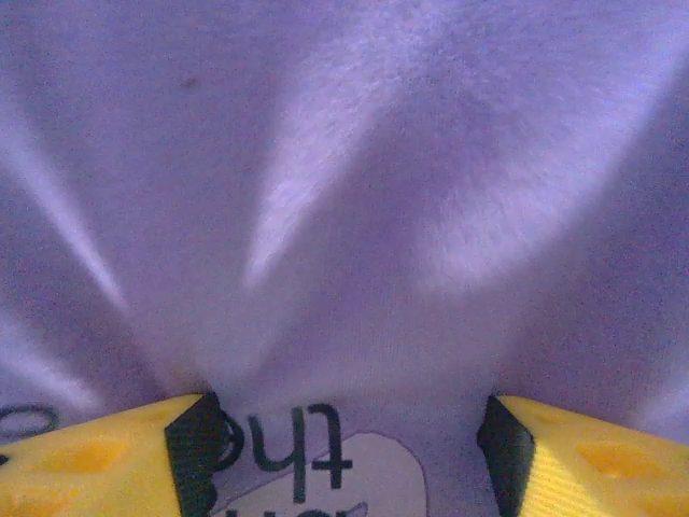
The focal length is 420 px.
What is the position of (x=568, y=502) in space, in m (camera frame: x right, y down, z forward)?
(0.035, 0.038, 0.065)

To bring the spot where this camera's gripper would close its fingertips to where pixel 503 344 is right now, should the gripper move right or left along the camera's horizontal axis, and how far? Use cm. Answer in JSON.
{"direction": "right", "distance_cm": 3.7}

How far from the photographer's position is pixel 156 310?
9.4 cm

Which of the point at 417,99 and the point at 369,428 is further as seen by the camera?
the point at 369,428

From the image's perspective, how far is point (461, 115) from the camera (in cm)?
8.5

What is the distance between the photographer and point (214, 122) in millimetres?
84

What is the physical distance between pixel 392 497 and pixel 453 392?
33 mm

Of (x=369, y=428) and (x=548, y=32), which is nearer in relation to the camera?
(x=548, y=32)

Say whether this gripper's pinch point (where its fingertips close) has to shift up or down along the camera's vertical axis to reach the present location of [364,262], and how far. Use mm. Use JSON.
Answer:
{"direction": "up", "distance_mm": 29}

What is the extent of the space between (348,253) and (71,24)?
2.64 inches

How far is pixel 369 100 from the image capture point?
8.4 centimetres

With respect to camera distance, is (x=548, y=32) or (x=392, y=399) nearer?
(x=548, y=32)

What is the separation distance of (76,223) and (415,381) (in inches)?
3.26

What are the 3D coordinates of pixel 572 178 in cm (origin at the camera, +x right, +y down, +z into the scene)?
(4.9, -1.7, 9.0)

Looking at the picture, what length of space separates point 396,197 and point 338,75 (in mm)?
27

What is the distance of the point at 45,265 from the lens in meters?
0.090

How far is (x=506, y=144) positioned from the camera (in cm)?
8.7

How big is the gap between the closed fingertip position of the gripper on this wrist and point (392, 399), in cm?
1.3

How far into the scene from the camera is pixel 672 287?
3.82 inches

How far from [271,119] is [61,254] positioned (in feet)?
0.176

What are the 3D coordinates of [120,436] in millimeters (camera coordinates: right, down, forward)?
(-38, 30, 70)

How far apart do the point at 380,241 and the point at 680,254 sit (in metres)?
0.069

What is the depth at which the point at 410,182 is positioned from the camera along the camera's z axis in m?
0.088

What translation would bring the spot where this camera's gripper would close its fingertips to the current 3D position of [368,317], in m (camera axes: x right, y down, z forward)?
(0.004, -0.016, 0.001)

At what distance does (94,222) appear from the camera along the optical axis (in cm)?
8.8
